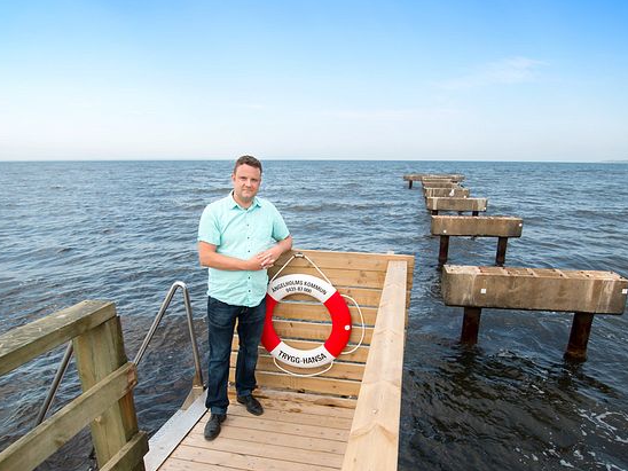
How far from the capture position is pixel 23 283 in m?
10.3

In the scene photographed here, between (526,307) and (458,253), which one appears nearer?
(526,307)

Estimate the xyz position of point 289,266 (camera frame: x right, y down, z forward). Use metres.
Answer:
(-0.23, 0.30, 3.74)

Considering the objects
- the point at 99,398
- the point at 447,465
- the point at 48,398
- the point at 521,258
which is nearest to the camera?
the point at 99,398

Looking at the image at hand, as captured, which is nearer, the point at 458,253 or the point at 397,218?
the point at 458,253

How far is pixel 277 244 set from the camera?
3.33 meters

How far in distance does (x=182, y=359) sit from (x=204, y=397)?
10.1 feet

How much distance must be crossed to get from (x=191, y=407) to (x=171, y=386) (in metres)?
2.48

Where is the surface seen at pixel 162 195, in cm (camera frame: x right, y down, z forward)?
(-1379, -365, 3577)

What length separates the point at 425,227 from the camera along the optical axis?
18670mm

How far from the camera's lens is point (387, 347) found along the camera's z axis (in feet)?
6.71

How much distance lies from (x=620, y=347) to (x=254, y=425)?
681 cm

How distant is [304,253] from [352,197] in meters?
30.0

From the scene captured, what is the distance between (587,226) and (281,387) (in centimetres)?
2033

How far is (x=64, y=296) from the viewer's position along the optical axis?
944 cm

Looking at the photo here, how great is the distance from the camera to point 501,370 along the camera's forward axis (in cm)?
608

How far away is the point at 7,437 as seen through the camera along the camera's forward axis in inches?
197

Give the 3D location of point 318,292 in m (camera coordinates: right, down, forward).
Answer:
(0.04, 0.54, 3.66)

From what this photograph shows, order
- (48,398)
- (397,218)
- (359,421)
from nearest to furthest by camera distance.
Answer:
(359,421) < (48,398) < (397,218)

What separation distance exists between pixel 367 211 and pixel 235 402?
2147cm

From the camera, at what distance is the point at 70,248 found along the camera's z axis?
14.4 metres

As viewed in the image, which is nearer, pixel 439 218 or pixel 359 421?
pixel 359 421

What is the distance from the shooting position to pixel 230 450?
10.8ft
